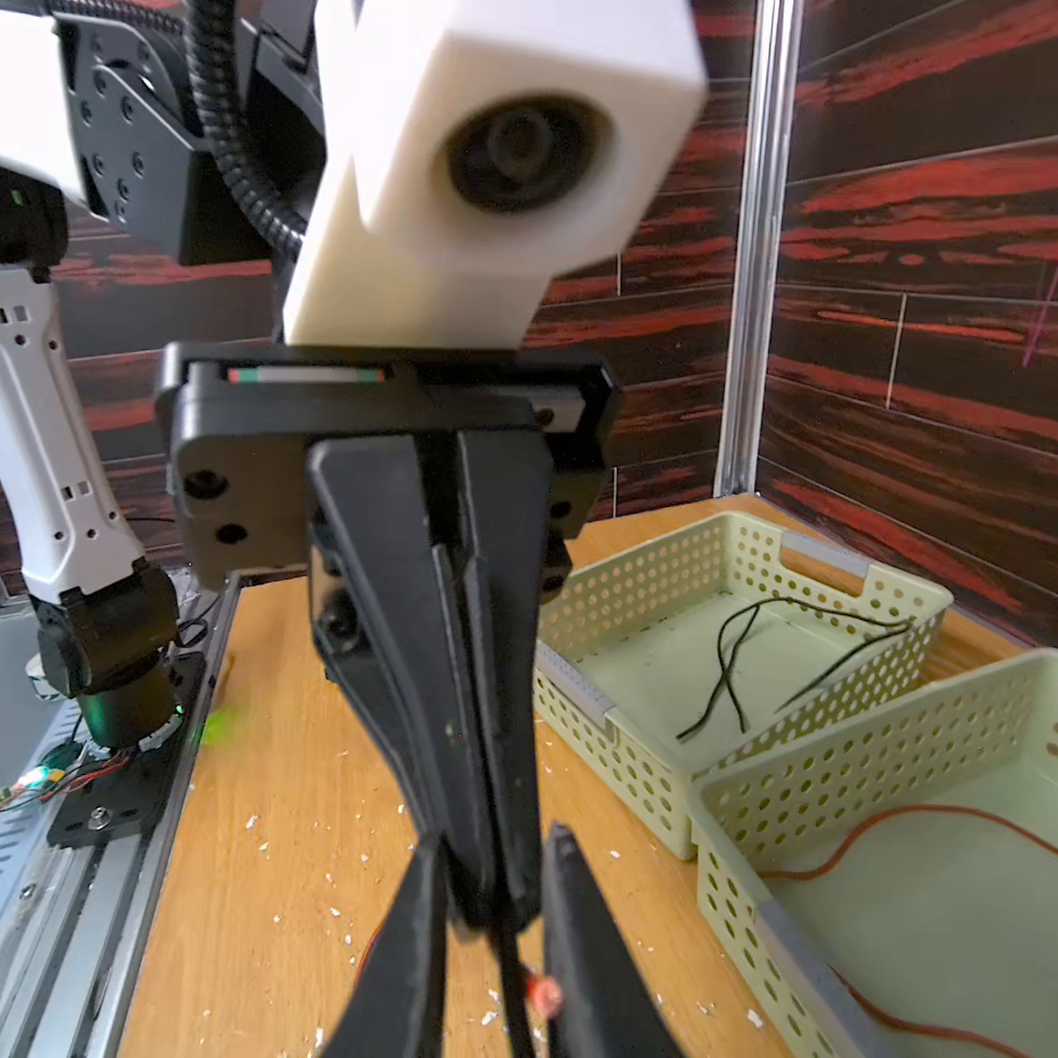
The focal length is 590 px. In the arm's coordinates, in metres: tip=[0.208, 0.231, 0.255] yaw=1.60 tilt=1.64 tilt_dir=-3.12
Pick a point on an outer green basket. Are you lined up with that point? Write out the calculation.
Outer green basket: at (973, 935)
Where the gripper would land if lowered vertically: (482, 859)
Error right in the picture: about 0.250 m
Error up in the picture: about 0.138 m (measured parallel to the ground, though from here the point appears below the landing spot)
Picture right, in the arm's axes = (cos(yaw), sin(yaw)) = (cos(1.60), sin(1.60)) = (-0.029, 1.000)
Picture up, in the arm's axes = (-sin(yaw), cos(yaw)) = (-1.000, -0.029)
Move = error right * picture right + error up * picture up = 0.250 * (-0.029, 1.000) + 0.138 * (-1.000, -0.029) = (-0.145, 0.246) m
New position = tip + move = (0.208, 0.231) + (-0.145, 0.246) = (0.063, 0.477) m
Length of the move = sqrt((-0.145)^2 + 0.246^2) = 0.286 m
Lined up (within 0.02 m)? 0.286 >= 0.02, so no
